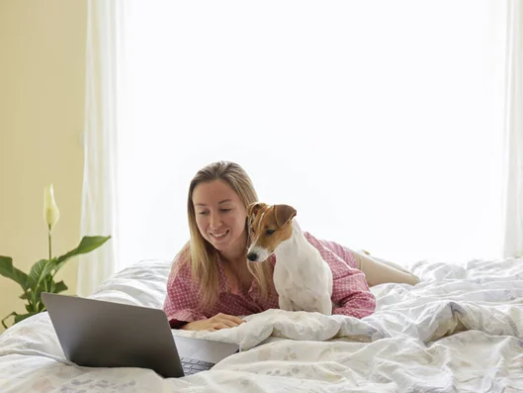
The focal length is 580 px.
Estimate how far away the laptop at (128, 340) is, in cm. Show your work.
Opposite edges: (51, 322), (238, 349)
Real size ≈ 38.0 cm
Apparent size = √((238 − 51)² + (349 − 322)²) = 189 px
Depth = focal length × real size ÷ apparent size = 580 × 38.0 ÷ 189 = 116.6 cm
